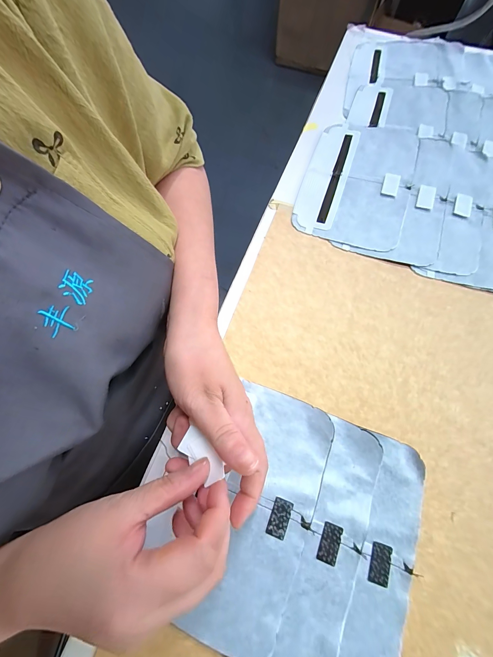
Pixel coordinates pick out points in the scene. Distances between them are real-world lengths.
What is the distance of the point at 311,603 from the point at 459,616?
119 mm

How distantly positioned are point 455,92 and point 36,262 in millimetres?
605

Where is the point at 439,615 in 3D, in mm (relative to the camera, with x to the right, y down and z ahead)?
(156, 231, 219)

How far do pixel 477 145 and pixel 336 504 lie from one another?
490 mm

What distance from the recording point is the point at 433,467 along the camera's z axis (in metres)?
0.251

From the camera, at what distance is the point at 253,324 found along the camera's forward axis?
0.963 feet

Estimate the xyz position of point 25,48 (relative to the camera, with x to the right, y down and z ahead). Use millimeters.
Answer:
(-98, -124, 120)

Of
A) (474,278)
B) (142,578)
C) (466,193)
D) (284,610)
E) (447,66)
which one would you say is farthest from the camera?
(447,66)

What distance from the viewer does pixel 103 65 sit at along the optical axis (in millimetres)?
159

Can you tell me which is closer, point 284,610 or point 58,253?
point 58,253

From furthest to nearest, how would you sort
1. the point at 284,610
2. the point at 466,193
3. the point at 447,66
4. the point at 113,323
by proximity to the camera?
the point at 447,66
the point at 466,193
the point at 284,610
the point at 113,323

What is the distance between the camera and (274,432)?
0.259 meters

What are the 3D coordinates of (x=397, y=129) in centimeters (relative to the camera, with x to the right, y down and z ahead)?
(21.3, -28.2, 38.5)

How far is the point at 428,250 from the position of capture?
316 millimetres

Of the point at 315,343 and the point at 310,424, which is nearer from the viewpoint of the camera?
the point at 310,424

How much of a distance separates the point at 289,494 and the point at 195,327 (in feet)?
0.550

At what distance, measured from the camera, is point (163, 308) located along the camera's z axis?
0.223 metres

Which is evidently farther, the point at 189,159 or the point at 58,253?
the point at 189,159

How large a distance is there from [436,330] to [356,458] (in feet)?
0.529

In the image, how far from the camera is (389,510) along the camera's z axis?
239 millimetres

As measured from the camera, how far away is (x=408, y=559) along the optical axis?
0.226m

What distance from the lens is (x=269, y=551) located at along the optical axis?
0.226 meters

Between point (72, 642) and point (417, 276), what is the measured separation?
0.465 m
